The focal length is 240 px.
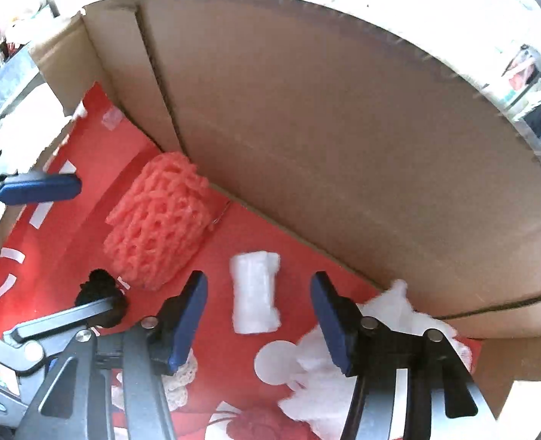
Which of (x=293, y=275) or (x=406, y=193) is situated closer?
(x=406, y=193)

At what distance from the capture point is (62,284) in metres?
0.125

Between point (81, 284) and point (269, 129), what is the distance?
15.0 centimetres

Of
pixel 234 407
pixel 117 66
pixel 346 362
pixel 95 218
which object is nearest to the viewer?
pixel 346 362

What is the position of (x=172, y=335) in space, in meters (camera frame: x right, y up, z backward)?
(-0.032, -0.039, -0.068)

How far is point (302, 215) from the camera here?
0.427ft

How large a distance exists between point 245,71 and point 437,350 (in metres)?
0.110

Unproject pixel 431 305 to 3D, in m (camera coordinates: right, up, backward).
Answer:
(0.108, -0.057, -0.123)

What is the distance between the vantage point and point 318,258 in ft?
0.517

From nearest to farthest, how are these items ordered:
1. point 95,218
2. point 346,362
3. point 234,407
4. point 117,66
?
1. point 346,362
2. point 117,66
3. point 234,407
4. point 95,218

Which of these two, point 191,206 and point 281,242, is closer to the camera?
point 191,206

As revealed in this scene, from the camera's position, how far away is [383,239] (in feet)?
0.328

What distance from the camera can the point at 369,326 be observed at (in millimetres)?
74

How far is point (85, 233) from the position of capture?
13.8cm

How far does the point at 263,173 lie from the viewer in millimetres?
115

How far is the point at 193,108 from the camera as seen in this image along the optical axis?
0.315 ft

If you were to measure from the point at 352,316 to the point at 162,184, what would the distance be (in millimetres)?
104

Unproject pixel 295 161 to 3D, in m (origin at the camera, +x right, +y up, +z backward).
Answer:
(0.010, 0.023, -0.092)

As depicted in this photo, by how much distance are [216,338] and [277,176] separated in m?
0.107

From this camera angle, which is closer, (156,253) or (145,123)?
(156,253)

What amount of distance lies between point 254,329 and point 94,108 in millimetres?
176

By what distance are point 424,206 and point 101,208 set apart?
0.195m

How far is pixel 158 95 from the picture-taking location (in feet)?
0.326
